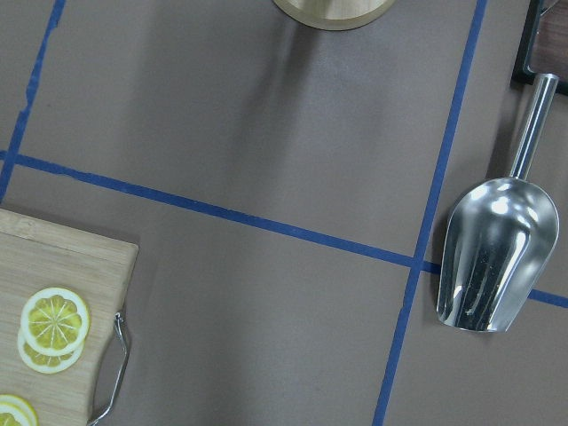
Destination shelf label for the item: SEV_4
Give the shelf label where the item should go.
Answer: SEV_4
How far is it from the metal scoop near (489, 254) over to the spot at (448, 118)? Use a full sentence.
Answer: From the metal scoop near (489, 254) to the spot at (448, 118) it is 13.7 centimeters.
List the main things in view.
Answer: metal scoop, wooden board, citrus slices
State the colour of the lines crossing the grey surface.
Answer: blue
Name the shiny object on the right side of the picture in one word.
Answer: scoop
